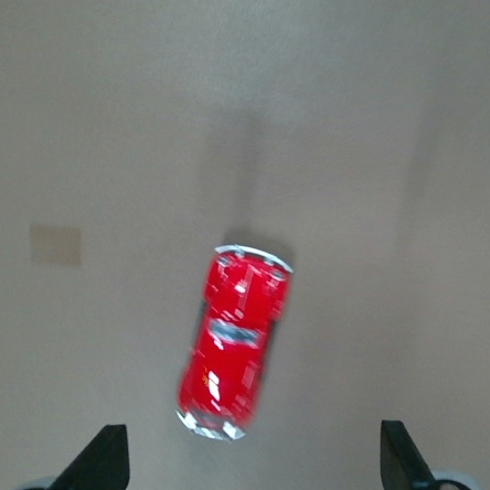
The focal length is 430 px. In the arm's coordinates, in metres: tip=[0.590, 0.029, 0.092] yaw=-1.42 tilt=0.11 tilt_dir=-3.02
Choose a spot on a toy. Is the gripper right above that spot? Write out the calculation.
Toy: pixel (234, 343)
Where the gripper would land: (265, 353)
Error right in the picture: about -0.016 m
Error up in the picture: about 0.009 m
Picture right, in the arm's axes = (cos(yaw), sin(yaw)) = (cos(-1.42), sin(-1.42)) = (0.150, -0.989)
Picture up, in the arm's axes = (-sin(yaw), cos(yaw)) = (0.989, 0.150)
Move = error right * picture right + error up * picture up = -0.016 * (0.150, -0.989) + 0.009 * (0.989, 0.150) = (0.007, 0.017) m
New position = tip + move = (0.590, 0.029) + (0.007, 0.017) = (0.597, 0.046) m
Distance to move = sqrt(0.007^2 + 0.017^2) = 0.018 m
Lined up (within 0.02 m)? 0.018 < 0.02, so yes
